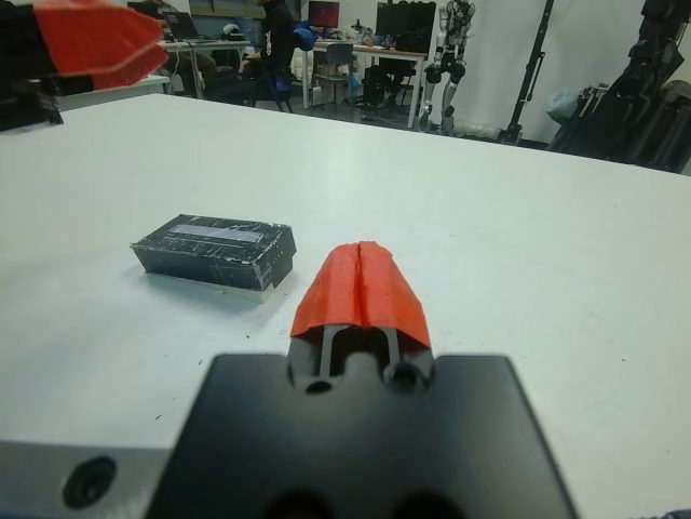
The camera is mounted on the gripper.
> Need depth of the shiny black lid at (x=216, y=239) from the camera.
Its depth is about 0.25m.
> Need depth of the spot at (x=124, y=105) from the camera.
Its depth is about 0.72m.
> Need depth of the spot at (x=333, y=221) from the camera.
Its depth is about 0.35m.
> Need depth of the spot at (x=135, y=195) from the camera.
Its depth is about 0.37m.
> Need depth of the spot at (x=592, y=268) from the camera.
Its depth is about 0.30m.
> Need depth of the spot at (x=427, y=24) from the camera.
Its depth is about 3.21m.
